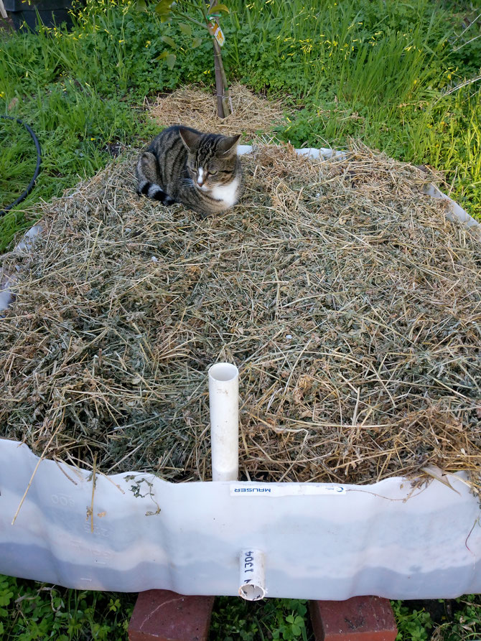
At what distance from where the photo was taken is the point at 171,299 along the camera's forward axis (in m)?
2.18

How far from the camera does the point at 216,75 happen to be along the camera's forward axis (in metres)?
3.63

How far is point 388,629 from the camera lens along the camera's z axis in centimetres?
148

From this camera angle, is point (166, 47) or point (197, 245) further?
point (166, 47)

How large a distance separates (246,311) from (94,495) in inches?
40.0

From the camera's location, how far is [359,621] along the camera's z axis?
1.52 meters

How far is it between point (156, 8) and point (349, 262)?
2.01 metres

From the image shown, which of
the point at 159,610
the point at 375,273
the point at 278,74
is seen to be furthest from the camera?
the point at 278,74

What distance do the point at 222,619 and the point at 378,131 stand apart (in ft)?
10.4

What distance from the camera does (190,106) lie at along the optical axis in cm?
404

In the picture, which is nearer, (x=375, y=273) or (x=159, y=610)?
(x=159, y=610)

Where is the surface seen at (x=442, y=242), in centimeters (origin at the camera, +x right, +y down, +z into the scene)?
(108, -42, 256)

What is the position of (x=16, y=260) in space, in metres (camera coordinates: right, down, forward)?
(-1.21, -0.33, 2.59)

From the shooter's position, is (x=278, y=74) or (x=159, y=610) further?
(x=278, y=74)

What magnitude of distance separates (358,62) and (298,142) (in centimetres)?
86

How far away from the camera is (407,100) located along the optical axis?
12.0ft

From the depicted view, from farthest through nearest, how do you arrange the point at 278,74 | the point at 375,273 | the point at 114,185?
the point at 278,74
the point at 114,185
the point at 375,273

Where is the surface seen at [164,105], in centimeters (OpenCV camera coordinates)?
(-64, -180, 401)

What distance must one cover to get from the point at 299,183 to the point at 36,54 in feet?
10.0

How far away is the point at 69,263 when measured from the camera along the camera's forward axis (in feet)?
7.91

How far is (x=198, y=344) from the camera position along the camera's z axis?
6.70 feet

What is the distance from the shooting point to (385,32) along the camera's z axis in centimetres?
410

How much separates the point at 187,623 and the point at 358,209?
2188mm
